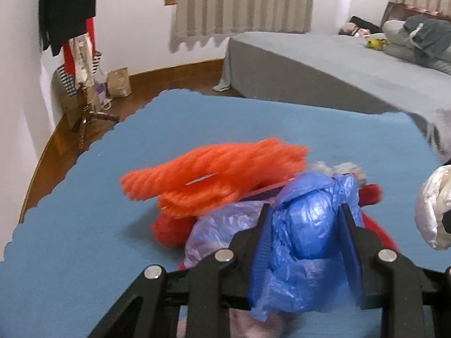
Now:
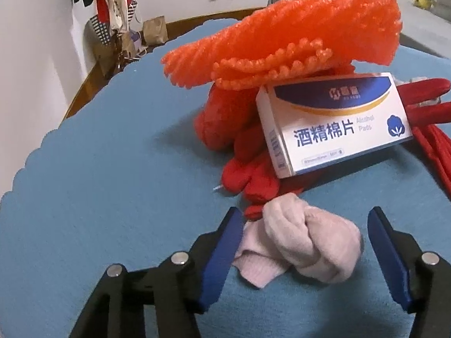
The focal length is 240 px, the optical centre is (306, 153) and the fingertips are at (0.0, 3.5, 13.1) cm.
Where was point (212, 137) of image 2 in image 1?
[166, 241]
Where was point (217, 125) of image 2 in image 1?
[168, 235]
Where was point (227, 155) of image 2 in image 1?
[181, 253]
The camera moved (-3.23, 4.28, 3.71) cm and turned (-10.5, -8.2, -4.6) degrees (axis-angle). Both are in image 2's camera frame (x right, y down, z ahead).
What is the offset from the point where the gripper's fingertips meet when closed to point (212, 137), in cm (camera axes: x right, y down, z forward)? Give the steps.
Match in image 1: (166, 241)
Lens distortion: too large to triangulate
Estimated depth ≈ 15.5 cm
Right of the camera ≈ -6.4 cm
Down from the camera ≈ -1.1 cm
From the fingertips = (right, down, depth) - fingertips = (-6.4, -1.1, 15.5) - (0.0, 3.5, 13.1) = (-6.4, -4.6, 2.4) cm
Between the fingers? no
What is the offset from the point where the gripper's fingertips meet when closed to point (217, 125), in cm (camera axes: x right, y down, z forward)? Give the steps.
Match in image 1: (168, 235)
Lens distortion: too large to triangulate
Estimated depth ≈ 14.6 cm
Right of the camera ≈ -5.7 cm
Down from the camera ≈ -1.8 cm
From the fingertips = (right, down, depth) - fingertips = (-5.7, -1.8, 14.6) - (0.0, 3.5, 13.1) = (-5.7, -5.3, 1.5) cm
Between the fingers? no
